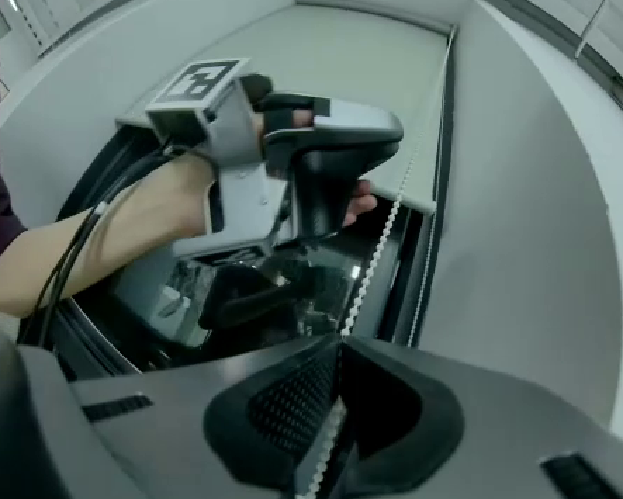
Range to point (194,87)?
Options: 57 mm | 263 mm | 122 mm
122 mm
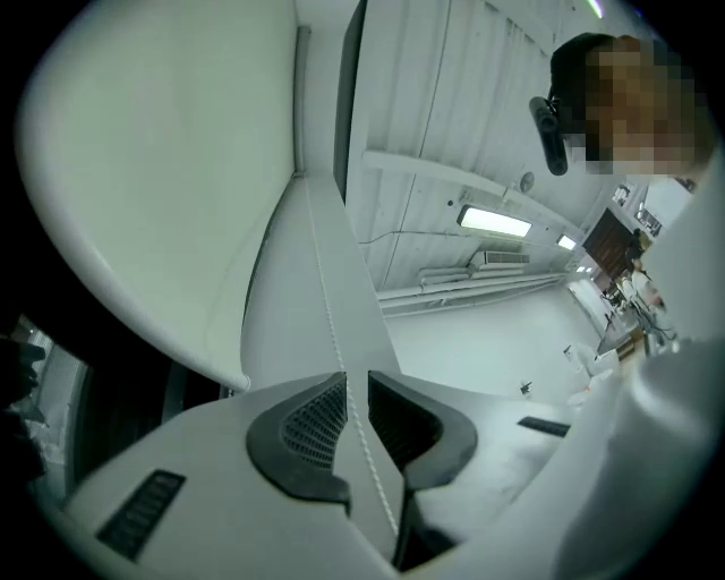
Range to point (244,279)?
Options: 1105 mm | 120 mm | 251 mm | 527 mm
251 mm
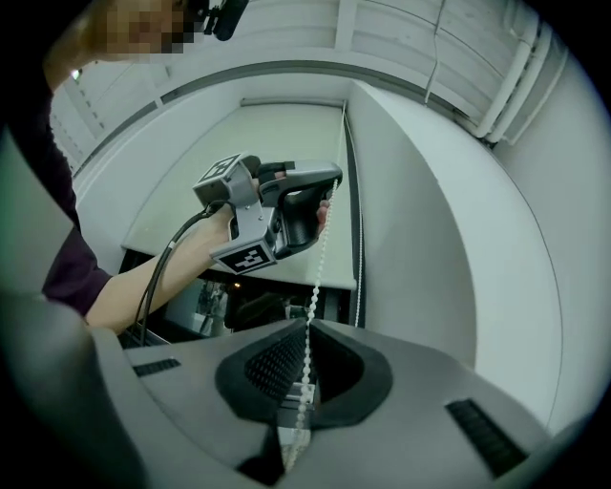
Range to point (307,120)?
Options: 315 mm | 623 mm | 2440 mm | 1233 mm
623 mm
